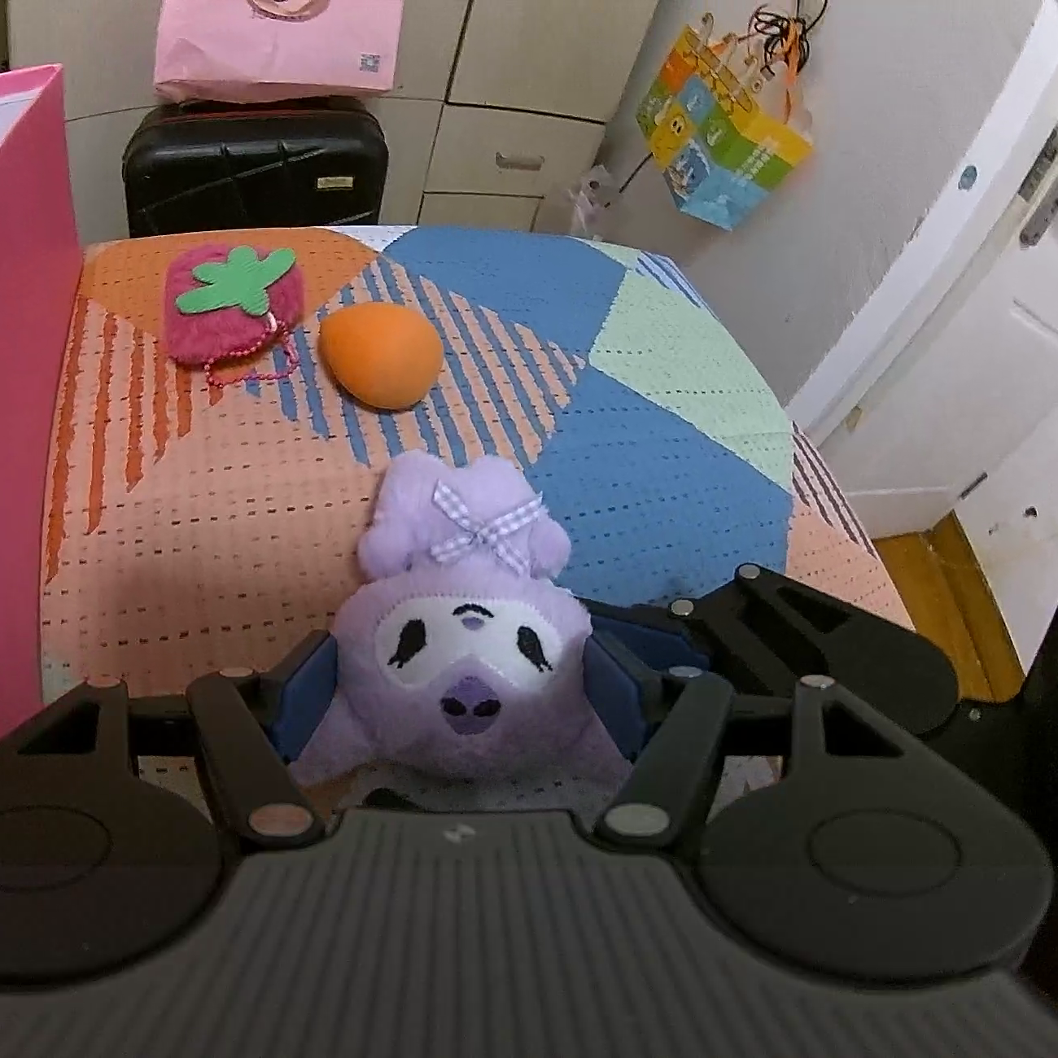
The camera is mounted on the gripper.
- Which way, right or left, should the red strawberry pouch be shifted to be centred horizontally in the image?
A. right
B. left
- A
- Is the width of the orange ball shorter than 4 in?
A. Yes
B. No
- A
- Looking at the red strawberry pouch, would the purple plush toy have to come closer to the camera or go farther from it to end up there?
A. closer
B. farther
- B
